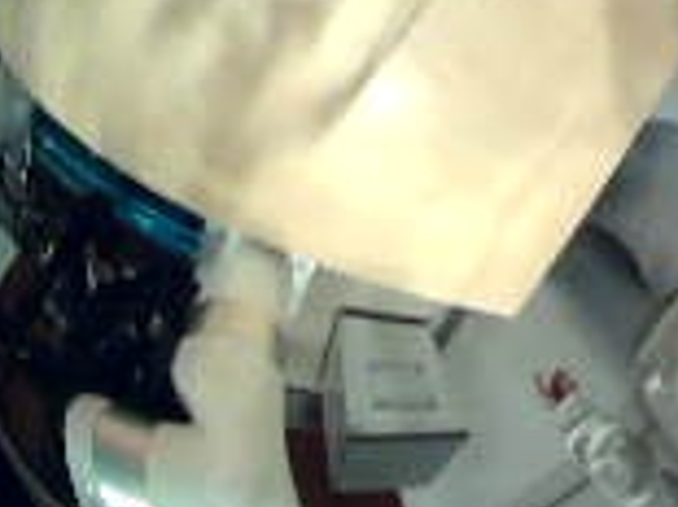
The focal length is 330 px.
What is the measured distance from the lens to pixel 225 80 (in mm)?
287

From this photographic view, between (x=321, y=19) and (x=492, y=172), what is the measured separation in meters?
0.227

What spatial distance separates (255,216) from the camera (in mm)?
360

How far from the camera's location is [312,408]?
5.899ft

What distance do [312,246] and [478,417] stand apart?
104.2 cm

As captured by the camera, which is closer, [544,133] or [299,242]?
[544,133]

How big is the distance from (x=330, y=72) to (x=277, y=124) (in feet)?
0.222

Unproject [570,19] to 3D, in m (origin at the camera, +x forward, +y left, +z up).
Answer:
(0.211, -0.208, 0.231)

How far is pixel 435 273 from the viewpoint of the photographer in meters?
0.395

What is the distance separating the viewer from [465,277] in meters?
0.399

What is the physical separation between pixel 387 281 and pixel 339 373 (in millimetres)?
920

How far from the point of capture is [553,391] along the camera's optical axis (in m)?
0.512

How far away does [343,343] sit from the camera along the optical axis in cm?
128.0

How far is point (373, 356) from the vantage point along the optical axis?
4.116 feet

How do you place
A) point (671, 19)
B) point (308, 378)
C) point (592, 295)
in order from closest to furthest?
point (671, 19) < point (592, 295) < point (308, 378)

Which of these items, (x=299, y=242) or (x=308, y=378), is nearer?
(x=299, y=242)

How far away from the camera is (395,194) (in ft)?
1.107

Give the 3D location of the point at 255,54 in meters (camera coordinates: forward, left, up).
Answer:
(0.272, 0.087, 0.160)

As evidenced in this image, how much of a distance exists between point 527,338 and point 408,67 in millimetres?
960

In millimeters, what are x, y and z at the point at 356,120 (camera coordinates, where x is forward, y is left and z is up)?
(297, -10, 119)

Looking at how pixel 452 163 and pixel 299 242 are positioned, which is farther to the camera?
pixel 299 242

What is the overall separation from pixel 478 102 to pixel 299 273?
0.931 ft

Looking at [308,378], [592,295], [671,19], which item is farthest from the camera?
[308,378]
